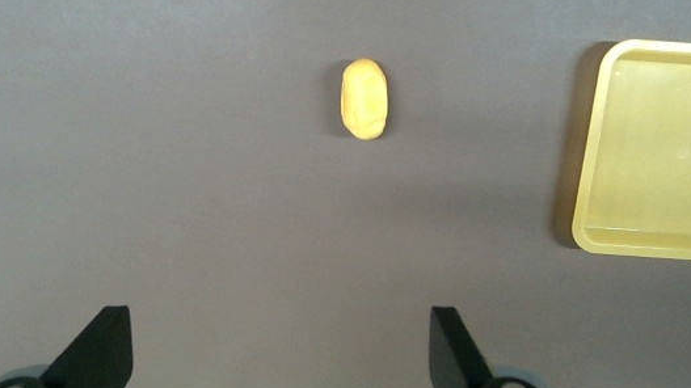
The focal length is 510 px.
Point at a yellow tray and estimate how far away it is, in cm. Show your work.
Pixel: (654, 174)
Edges: (649, 256), (664, 42)
Apparent size = √((664 - 649)² + (256 - 42)²) = 215 px
Actual size ≈ 26.3 cm
Distance from the camera = focal length × actual size / apparent size = 510 × 26.3 / 215 = 62.4 cm
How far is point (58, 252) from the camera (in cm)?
66.9
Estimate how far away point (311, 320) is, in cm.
67.6
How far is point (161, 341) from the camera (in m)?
0.688
